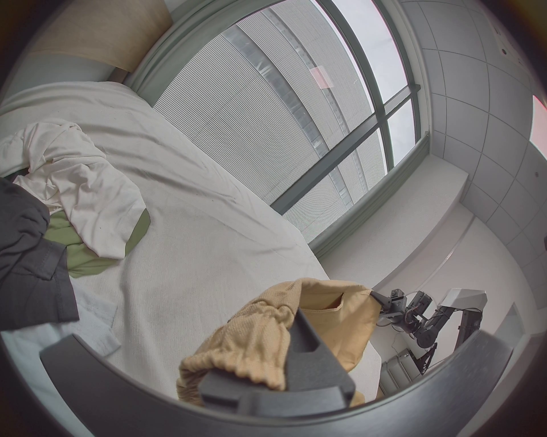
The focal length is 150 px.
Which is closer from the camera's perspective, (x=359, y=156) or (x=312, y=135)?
(x=312, y=135)

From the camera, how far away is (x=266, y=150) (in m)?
1.159

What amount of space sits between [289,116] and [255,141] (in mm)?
348

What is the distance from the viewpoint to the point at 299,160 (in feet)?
4.365

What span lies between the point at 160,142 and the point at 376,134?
2.003 m

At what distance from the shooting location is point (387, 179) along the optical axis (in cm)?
159.3

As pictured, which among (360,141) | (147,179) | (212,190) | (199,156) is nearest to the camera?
(147,179)

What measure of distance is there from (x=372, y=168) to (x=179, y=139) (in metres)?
2.001

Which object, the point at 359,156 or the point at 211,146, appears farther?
the point at 359,156

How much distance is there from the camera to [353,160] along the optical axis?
1.429m

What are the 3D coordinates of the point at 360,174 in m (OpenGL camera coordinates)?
(1.053, 0.537, -1.576)

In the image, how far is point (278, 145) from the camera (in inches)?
46.07

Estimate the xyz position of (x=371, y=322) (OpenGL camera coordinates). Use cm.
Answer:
(22.8, -24.0, -25.6)

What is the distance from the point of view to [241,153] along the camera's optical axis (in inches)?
43.08

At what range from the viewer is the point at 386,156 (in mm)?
1594

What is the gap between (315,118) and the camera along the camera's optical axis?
1.124 metres

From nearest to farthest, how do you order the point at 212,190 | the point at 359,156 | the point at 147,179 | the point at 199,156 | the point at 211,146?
the point at 147,179
the point at 212,190
the point at 199,156
the point at 211,146
the point at 359,156

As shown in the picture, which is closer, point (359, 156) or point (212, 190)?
point (212, 190)

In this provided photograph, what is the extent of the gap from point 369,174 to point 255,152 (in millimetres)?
1464

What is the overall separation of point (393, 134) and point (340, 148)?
0.956 m

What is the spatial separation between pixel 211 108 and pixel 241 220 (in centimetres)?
85.1

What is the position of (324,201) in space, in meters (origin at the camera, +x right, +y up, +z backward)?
(0.586, 0.194, -1.625)

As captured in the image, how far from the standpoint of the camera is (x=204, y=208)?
1.367 feet
